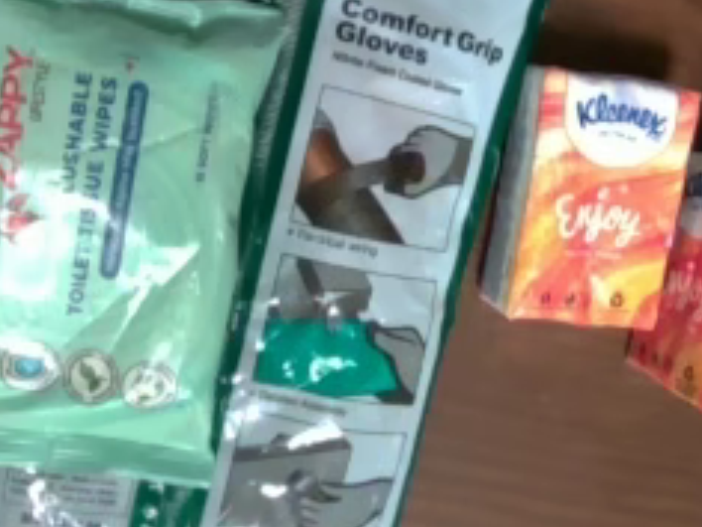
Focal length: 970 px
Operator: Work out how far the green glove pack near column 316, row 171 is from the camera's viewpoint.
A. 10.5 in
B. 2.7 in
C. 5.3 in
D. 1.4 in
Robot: A.
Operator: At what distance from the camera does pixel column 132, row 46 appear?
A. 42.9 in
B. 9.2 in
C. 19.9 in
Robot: B.
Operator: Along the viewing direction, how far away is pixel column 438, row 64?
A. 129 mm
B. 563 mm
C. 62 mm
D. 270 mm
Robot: D.
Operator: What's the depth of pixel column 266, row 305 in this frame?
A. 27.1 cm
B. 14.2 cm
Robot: A.
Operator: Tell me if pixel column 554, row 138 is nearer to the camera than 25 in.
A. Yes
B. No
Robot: A.
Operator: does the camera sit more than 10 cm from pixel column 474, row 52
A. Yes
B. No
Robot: A.
